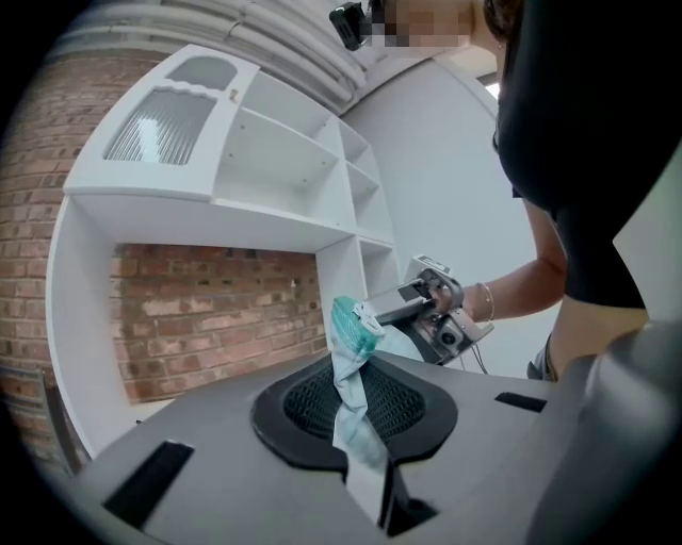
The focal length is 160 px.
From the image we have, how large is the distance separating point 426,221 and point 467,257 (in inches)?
10.24

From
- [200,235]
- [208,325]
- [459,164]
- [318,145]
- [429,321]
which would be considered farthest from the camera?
[459,164]

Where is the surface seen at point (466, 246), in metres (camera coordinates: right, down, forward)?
(0.546, -0.119, 0.630)

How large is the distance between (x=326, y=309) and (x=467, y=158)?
0.997 m

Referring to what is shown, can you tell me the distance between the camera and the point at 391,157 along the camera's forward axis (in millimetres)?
862

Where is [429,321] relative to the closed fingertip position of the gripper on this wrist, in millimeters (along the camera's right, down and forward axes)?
(99, 10, 77)

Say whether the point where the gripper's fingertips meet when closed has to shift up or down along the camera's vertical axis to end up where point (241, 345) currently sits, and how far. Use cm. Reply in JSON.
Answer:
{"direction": "down", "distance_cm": 19.6}

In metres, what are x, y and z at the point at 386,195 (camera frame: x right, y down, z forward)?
(0.239, -0.457, 0.884)

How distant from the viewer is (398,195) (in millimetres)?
839

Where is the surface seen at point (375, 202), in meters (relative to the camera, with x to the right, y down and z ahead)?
(0.152, -0.356, 0.775)

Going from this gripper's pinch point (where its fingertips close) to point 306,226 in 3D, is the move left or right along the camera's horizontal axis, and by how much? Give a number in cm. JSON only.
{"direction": "left", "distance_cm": 11.1}

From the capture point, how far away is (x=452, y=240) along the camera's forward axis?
0.667 m

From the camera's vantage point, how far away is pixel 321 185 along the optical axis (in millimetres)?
615

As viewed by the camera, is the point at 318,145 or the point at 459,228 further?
the point at 459,228

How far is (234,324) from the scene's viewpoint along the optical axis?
468 millimetres

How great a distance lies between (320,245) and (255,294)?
300 mm

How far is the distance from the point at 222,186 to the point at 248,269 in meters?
0.310

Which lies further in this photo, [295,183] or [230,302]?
[295,183]

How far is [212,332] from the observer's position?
0.410m

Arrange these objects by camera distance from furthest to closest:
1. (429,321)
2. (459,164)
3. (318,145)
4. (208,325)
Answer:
(459,164) > (318,145) > (208,325) > (429,321)

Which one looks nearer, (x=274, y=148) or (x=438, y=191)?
(x=274, y=148)

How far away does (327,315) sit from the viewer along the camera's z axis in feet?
2.025

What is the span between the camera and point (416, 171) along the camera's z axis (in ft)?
2.521

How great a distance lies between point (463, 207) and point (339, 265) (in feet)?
2.113

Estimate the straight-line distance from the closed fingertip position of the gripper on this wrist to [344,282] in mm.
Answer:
446

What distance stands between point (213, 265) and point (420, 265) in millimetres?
593

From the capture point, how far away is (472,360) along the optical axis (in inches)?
18.60
